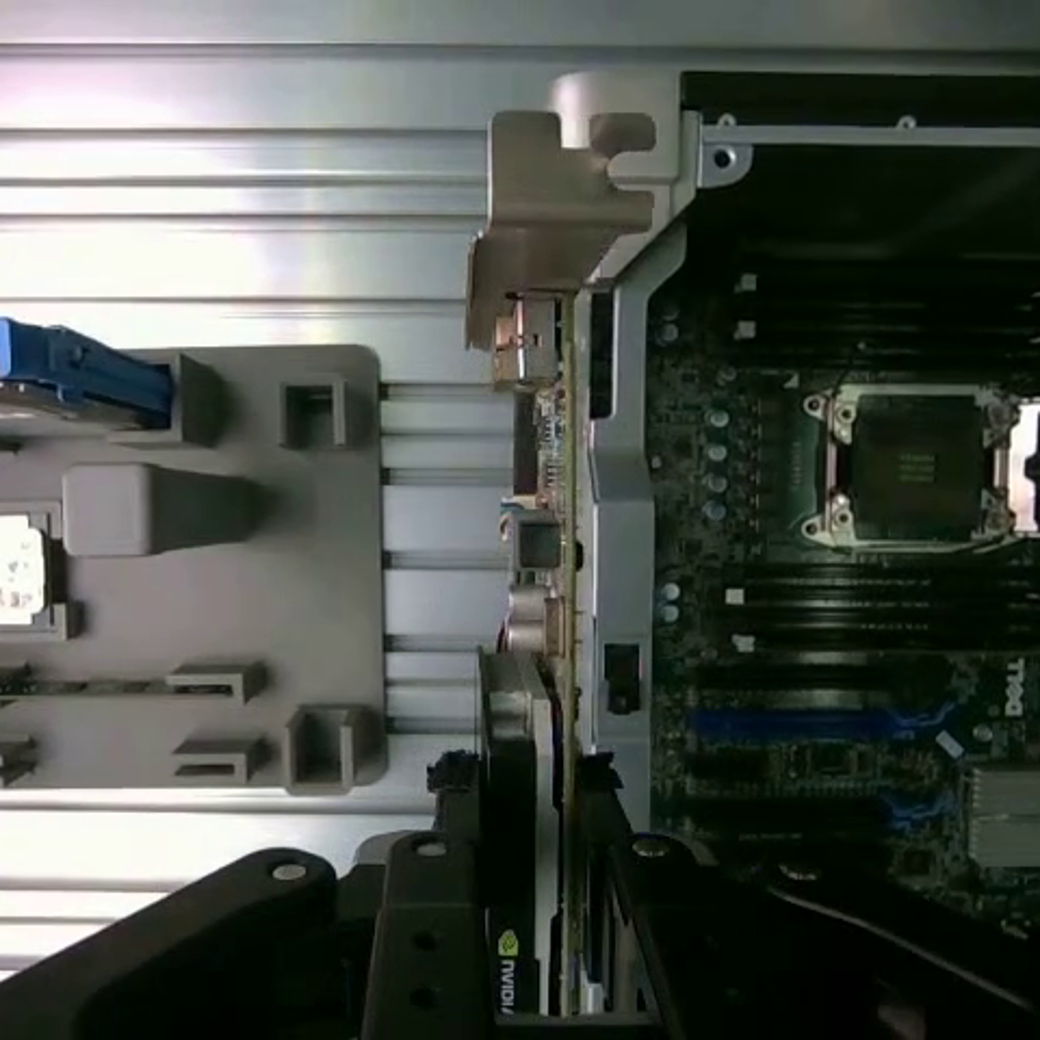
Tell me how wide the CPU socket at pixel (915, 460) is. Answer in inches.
About 3.3 inches.
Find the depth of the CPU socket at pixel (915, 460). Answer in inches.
About 15.2 inches.
